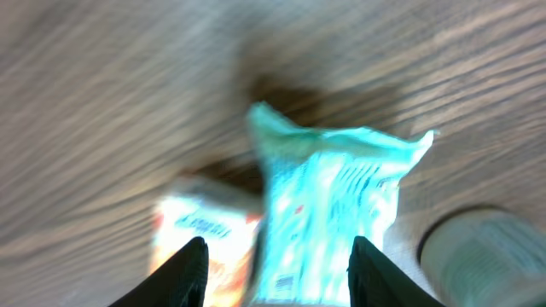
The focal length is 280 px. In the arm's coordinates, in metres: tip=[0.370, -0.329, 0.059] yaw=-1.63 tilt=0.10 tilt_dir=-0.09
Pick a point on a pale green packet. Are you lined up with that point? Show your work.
Pale green packet: pixel (336, 169)
Where the gripper would land: (271, 199)
Gap right in the image ~ 0.028 m
Gap up in the image ~ 0.016 m
Image right, in the arm's axes = (cos(yaw), sin(yaw)) = (cos(-1.63), sin(-1.63)) = (-0.059, -0.998)
Image up, in the arm's axes = (-sin(yaw), cos(yaw)) = (0.998, -0.059)
Move = gap right * image right + gap up * image up = 0.028 * (-0.059, -0.998) + 0.016 * (0.998, -0.059) = (0.014, -0.029) m
Goal = tip + move = (0.370, -0.329) + (0.014, -0.029) = (0.384, -0.358) m
Distance to move = sqrt(0.014**2 + (-0.029)**2) = 0.032 m
Lined up (within 0.02 m)? 0.032 >= 0.02, so no
